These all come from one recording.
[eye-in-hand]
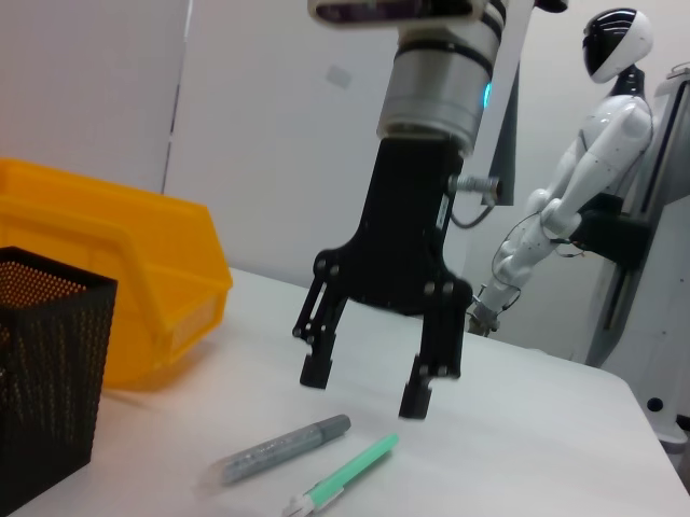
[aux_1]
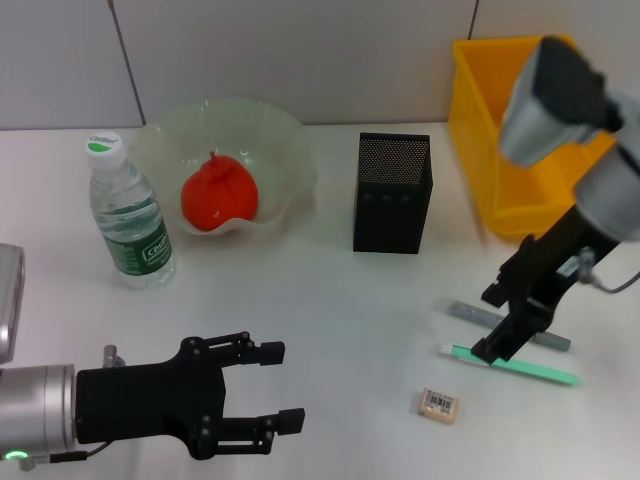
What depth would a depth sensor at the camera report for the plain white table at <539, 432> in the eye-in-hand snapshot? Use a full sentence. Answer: Looking through the camera, the plain white table at <539, 432> in the eye-in-hand snapshot is about 0.549 m away.
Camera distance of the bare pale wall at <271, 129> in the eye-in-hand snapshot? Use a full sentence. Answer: The depth at the bare pale wall at <271, 129> in the eye-in-hand snapshot is 0.821 m.
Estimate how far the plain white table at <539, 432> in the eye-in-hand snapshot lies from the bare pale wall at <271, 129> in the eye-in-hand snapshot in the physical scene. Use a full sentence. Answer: Measured in 3D, the distance from the bare pale wall at <271, 129> in the eye-in-hand snapshot to the plain white table at <539, 432> in the eye-in-hand snapshot is 0.481 m.
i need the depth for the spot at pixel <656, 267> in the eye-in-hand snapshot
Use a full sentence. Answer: The spot at pixel <656, 267> in the eye-in-hand snapshot sits 1.861 m from the camera.
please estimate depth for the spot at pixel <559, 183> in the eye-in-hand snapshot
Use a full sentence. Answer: Relative to the camera, the spot at pixel <559, 183> in the eye-in-hand snapshot sits at a depth of 2.024 m.
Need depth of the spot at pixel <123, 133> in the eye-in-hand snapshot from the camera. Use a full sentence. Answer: Seen from the camera, the spot at pixel <123, 133> in the eye-in-hand snapshot lies at a depth of 0.737 m.
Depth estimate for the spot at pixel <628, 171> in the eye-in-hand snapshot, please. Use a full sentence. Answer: The spot at pixel <628, 171> in the eye-in-hand snapshot is at a depth of 1.811 m.
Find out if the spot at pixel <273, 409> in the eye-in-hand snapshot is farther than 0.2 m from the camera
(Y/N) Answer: Y.
